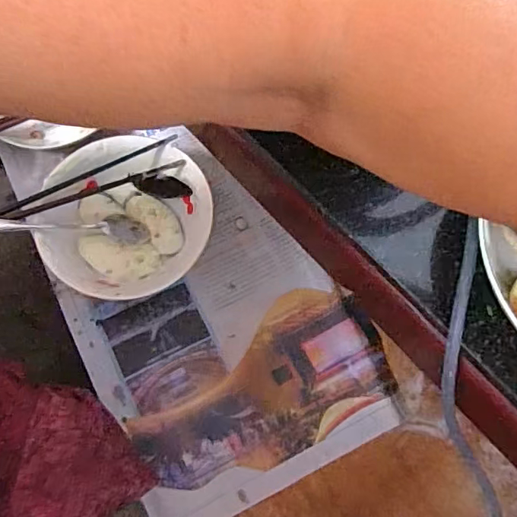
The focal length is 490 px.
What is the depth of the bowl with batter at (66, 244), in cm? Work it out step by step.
Edge pixels: (26, 219), (213, 219)
True size ~ 21.4 cm
Apparent size = 213 - 26 = 187 px
Depth = focal length * true size / apparent size = 490 * 21.4 / 187 = 56.1 cm
